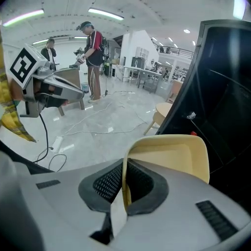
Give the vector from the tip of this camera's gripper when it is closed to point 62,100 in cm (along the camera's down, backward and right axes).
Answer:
(-11.6, -5.1, -16.4)

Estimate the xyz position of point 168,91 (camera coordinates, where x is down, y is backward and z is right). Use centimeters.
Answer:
(-127.2, -243.3, 162.5)

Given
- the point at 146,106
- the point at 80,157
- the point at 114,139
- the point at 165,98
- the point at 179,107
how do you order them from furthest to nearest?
the point at 165,98 → the point at 146,106 → the point at 114,139 → the point at 80,157 → the point at 179,107

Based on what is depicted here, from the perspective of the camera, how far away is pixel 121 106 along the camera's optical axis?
160.9cm

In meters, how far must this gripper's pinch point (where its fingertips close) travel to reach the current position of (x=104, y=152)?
0.783

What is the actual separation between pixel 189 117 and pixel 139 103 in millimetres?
1634

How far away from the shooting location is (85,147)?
81.2 centimetres

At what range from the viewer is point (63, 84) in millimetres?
125

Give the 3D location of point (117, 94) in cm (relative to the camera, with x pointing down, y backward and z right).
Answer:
(-89.7, -207.1, -22.4)

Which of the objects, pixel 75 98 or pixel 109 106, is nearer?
pixel 75 98

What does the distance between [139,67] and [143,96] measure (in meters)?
1.980

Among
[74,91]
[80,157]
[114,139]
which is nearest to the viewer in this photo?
[74,91]

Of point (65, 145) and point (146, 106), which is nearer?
point (65, 145)

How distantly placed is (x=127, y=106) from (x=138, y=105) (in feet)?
0.950

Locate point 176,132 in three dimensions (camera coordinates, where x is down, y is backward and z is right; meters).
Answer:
(0.037, -0.332, 0.260)

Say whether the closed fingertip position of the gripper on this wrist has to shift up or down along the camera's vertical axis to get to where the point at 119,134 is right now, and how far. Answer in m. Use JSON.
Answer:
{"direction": "down", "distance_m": 0.082}

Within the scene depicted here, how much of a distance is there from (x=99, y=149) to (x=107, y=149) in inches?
3.87

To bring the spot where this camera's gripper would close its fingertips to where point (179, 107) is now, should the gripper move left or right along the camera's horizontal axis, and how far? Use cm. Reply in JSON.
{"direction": "right", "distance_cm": 20.7}

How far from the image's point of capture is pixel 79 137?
900 mm

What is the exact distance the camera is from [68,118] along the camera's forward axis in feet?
3.646

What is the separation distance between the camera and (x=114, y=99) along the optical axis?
180.9 cm

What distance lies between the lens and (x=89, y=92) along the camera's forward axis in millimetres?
1938

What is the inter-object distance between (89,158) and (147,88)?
3.167 meters

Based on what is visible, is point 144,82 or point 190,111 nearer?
point 190,111

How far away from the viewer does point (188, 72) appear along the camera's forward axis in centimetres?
16.6

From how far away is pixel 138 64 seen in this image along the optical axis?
2.933 metres

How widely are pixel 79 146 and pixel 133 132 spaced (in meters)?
0.738
